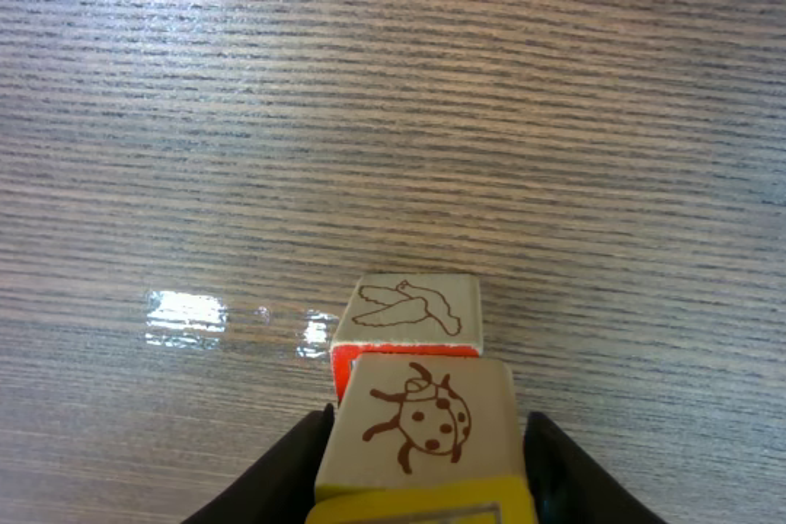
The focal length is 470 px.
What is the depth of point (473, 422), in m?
0.076
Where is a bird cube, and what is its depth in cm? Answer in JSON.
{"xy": [414, 312], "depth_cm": 9.9}
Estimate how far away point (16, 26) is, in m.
0.099
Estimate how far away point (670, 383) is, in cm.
12.5
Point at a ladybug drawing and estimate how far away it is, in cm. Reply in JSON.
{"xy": [430, 419], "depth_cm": 7.6}
